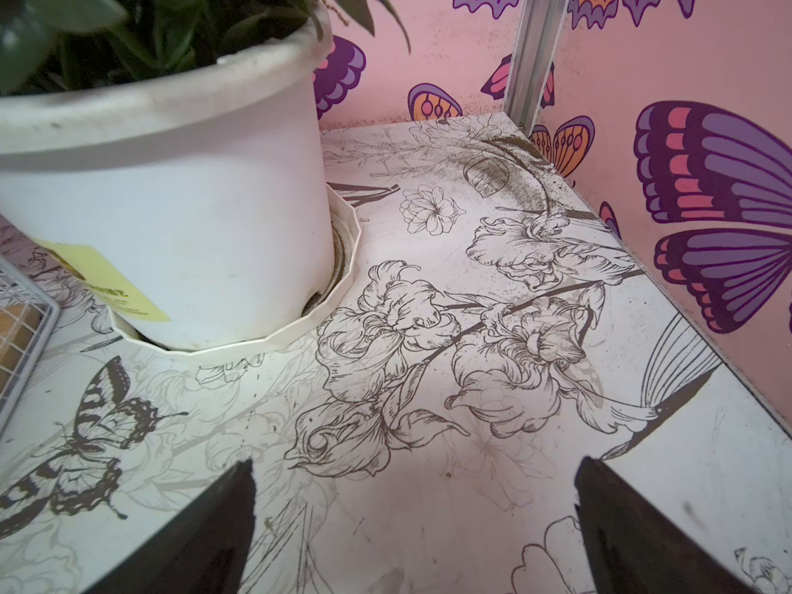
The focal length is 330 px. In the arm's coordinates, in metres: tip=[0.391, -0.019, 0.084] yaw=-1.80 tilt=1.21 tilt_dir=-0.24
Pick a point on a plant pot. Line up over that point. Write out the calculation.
Plant pot: at (162, 180)
Where the gripper would land: (412, 534)
Offset right in the picture ≈ -0.090 m
Offset up in the picture ≈ 0.077 m
Picture right, in the arm's axes = (cos(yaw), sin(yaw)) = (cos(-1.80), sin(-1.80)) = (-0.227, -0.974)
Picture up, in the arm's axes = (-sin(yaw), cos(yaw)) = (0.974, -0.227)
Move = offset right × picture right + offset up × picture up = -0.090 × (-0.227, -0.974) + 0.077 × (0.974, -0.227) = (0.095, 0.070) m
Target = tip + move = (0.391, -0.019) + (0.095, 0.070) = (0.486, 0.051) m
Distance to move = √(0.095² + 0.070²) = 0.118 m
Lined up before the move (within 0.02 m)? 0.118 ≥ 0.02, so no
